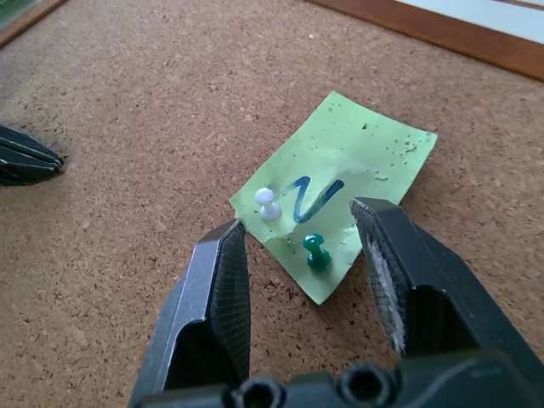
does the camera sit more than 7 cm from the white pushpin near 268,201
Format: JSON
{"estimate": true}
Report the depth value at the green pushpin near 317,251. (Unit: centimeters) Format: JSON
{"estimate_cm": 11.6}
Which one is farther, camera-wise: the spot at 167,348 or the light-green note near 339,191? Format: JSON
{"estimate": "light-green note near 339,191"}
